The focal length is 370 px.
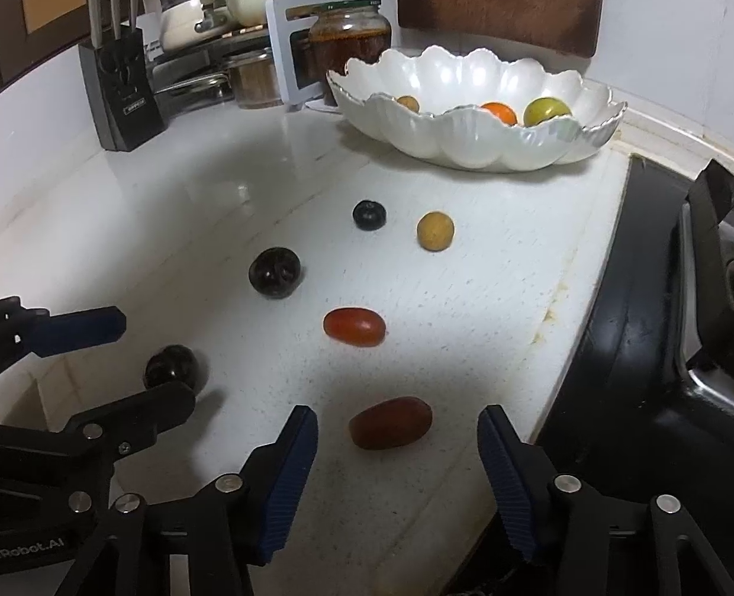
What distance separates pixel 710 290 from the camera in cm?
12.1

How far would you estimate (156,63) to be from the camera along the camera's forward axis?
1.605 feet

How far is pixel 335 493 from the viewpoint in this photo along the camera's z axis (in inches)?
4.98

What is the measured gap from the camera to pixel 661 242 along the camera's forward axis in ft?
0.658

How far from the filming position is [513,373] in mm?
153

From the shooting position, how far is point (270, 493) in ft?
0.242

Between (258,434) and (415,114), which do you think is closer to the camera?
(258,434)

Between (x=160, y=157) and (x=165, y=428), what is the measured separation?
1.431 ft

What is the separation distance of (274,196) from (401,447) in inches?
8.75

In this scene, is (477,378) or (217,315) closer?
(477,378)

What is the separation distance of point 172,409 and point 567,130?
26.8 centimetres

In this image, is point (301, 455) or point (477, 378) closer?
point (301, 455)

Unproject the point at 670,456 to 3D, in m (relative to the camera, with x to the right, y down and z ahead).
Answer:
(0.131, 0.068, 0.106)

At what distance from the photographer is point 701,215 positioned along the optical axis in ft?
0.537

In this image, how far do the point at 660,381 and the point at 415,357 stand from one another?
0.411ft

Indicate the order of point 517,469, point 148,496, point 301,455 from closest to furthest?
point 517,469 < point 301,455 < point 148,496

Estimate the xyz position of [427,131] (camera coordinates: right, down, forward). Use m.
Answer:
(0.039, -0.115, 0.231)

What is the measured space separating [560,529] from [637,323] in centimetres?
14.9

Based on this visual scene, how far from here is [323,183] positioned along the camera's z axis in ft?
0.942

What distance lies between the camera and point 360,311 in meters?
0.170

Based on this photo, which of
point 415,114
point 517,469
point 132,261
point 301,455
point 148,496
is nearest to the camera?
point 517,469

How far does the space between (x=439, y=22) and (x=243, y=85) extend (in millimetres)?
294

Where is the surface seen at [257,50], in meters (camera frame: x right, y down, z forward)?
(-0.159, -0.345, 0.408)
